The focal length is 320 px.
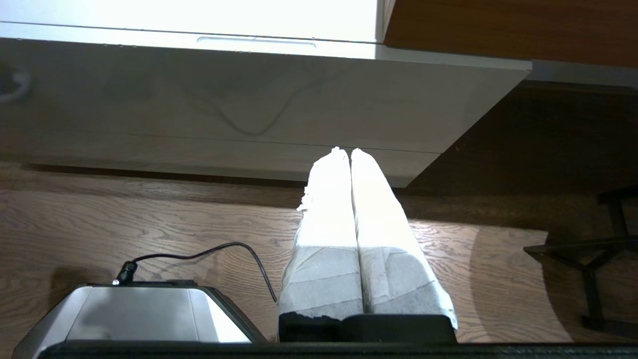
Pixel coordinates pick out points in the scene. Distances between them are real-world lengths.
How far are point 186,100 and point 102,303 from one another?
41.6 centimetres

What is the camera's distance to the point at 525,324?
0.79 metres

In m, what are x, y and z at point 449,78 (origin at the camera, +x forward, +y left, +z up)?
(0.337, -0.135, 0.108)

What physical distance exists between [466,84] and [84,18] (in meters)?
0.41

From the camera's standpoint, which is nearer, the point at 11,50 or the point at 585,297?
the point at 11,50

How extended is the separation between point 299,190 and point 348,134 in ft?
1.34

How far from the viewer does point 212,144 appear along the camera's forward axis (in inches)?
22.85

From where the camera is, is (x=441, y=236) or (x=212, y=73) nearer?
(x=212, y=73)

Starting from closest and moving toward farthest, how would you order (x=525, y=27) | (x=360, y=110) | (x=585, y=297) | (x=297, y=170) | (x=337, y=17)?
(x=525, y=27) < (x=337, y=17) < (x=360, y=110) < (x=297, y=170) < (x=585, y=297)

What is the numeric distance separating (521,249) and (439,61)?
727 mm

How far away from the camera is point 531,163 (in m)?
0.89

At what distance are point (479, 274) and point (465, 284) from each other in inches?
1.88

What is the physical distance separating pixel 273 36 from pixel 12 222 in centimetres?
97.9

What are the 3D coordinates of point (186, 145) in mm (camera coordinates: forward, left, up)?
(589, 248, 64)

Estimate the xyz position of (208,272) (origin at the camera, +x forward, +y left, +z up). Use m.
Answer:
(0.820, 0.291, -0.237)

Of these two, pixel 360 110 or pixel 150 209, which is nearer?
pixel 360 110

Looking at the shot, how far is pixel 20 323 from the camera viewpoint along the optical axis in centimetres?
78.6

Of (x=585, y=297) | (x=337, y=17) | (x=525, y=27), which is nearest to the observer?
(x=525, y=27)

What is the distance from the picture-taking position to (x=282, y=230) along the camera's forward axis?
85.0 cm

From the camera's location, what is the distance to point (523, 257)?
2.729 feet

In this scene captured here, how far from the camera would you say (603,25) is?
26.3 centimetres

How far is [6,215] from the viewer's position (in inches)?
33.61

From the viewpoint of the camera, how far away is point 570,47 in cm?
29.2
